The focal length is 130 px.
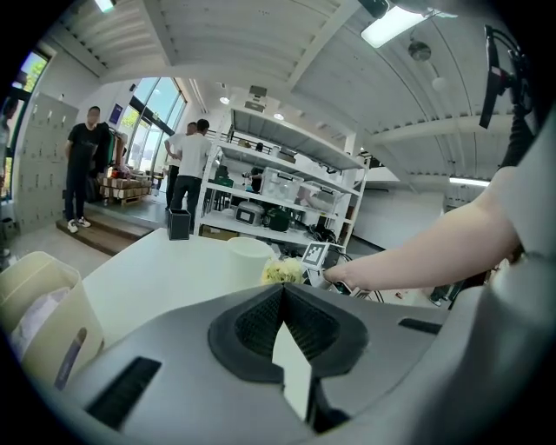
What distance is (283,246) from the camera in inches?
82.70

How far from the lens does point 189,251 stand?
43.5cm

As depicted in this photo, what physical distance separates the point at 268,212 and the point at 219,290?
133.5cm

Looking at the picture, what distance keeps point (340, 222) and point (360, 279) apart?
2.14m

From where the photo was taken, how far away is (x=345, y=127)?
1.85 meters

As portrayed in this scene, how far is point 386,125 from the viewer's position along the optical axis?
63.30 inches

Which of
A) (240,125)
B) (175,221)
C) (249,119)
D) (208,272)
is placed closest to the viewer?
(208,272)

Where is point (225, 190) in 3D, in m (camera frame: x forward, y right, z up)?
(1.175, -0.523, 0.280)

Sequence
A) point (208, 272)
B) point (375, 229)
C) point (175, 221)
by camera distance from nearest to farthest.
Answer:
point (208, 272) → point (175, 221) → point (375, 229)

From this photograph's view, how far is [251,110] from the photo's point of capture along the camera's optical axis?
106.0cm

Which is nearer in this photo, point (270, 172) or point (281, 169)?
point (270, 172)

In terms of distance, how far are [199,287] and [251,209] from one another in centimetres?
120.5

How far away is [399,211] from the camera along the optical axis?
3881 millimetres

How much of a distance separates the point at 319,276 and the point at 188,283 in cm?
33.8

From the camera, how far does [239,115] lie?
3.815 feet

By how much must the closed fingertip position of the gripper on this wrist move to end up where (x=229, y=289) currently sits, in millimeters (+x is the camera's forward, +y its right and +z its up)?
(221, -151, -144)

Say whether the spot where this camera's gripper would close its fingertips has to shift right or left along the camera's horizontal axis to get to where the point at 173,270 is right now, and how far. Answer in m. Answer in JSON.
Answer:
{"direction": "left", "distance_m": 0.327}

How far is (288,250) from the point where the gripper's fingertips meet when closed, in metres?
1.97

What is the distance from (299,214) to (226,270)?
474.7cm

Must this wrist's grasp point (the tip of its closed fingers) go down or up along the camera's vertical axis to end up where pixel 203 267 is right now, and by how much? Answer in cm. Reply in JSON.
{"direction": "down", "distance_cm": 10.3}

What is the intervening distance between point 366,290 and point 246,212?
139.6cm

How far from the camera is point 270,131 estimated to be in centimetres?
142.7

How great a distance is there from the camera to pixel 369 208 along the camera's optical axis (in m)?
5.06

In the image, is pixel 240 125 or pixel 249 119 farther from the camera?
pixel 240 125

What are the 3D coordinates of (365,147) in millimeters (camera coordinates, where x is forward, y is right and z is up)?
(2152, 1690, 1458)

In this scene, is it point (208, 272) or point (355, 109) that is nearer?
point (208, 272)

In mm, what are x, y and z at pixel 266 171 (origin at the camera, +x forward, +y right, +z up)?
(1260, -143, 486)
